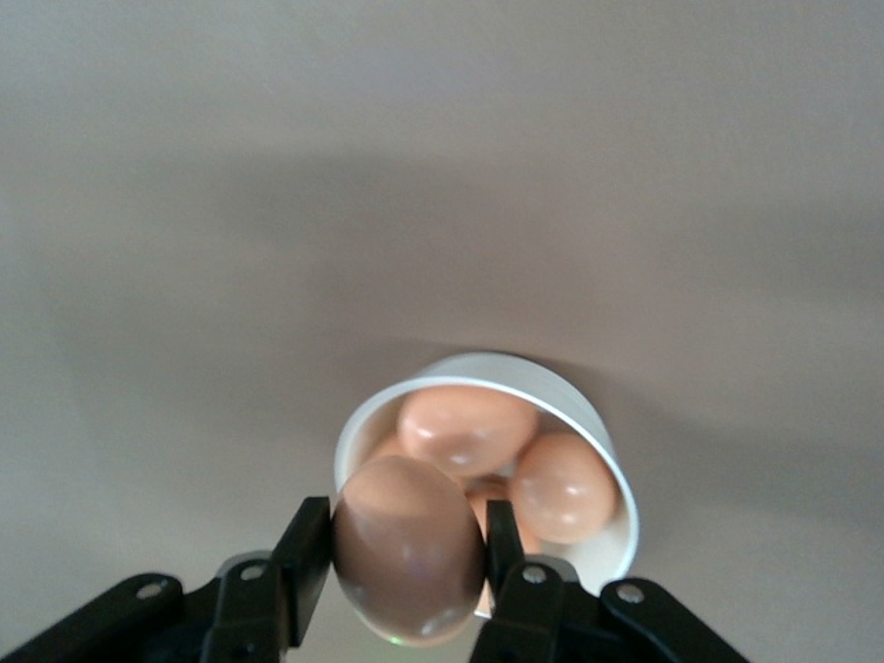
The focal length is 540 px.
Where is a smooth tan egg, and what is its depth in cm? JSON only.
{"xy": [562, 486], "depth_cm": 19.8}
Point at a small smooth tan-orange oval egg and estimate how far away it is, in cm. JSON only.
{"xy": [467, 431], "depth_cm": 19.6}
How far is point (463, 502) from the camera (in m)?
0.161
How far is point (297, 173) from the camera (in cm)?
22.3
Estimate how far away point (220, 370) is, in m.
0.285
